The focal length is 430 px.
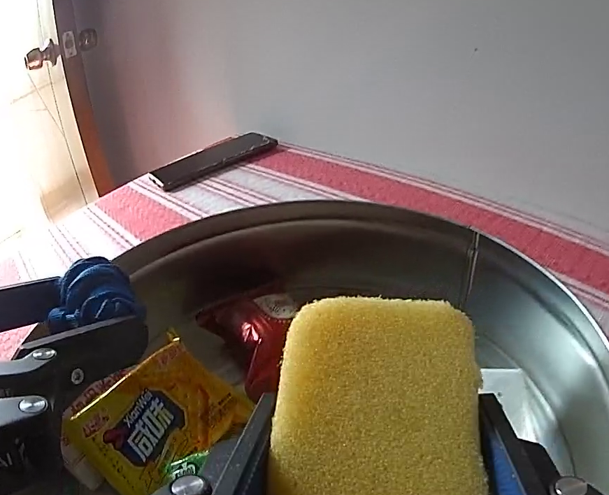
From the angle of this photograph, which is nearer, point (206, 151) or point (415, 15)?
point (415, 15)

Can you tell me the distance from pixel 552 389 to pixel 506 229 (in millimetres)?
191

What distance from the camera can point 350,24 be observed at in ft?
1.28

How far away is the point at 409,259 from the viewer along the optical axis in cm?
23.3

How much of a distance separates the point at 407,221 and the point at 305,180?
215 mm

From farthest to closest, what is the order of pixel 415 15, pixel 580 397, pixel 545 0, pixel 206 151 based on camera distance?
pixel 206 151, pixel 415 15, pixel 545 0, pixel 580 397

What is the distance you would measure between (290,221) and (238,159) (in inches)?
10.83

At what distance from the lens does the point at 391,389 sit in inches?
3.92

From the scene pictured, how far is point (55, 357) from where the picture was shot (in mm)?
111

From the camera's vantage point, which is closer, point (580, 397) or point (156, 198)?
point (580, 397)

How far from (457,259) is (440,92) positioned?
0.21m

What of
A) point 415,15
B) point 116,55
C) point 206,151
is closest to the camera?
point 415,15

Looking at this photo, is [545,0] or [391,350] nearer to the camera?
[391,350]

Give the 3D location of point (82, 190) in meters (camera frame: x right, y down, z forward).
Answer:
(-0.511, -0.138, 0.885)

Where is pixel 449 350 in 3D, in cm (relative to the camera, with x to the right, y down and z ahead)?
(3.7, 2.7, 10.5)

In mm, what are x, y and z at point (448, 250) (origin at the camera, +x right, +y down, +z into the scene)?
(76, 1, 218)

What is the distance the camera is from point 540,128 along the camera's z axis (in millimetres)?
306

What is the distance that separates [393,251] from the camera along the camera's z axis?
0.24 metres

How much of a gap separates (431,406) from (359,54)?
15.16 inches

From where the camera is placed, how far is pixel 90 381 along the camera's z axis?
12.3 cm

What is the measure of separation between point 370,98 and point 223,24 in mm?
257

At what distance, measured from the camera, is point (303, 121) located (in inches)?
19.68

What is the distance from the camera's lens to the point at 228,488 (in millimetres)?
75
